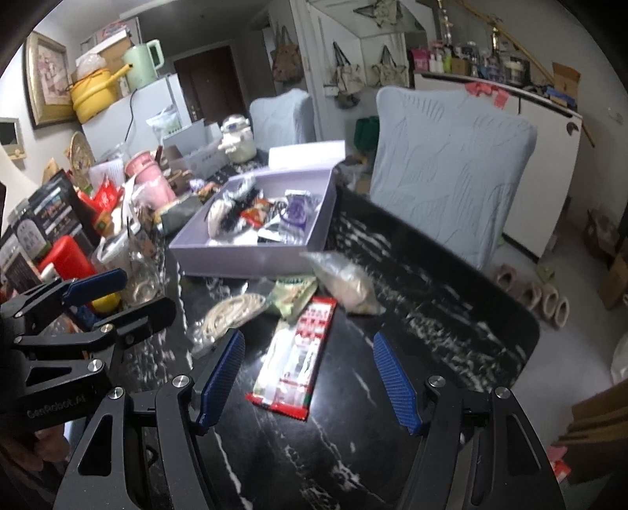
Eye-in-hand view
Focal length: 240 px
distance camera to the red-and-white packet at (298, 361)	21.8 centimetres
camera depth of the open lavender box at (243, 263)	30.5 centimetres
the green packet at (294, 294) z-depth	26.7 centimetres
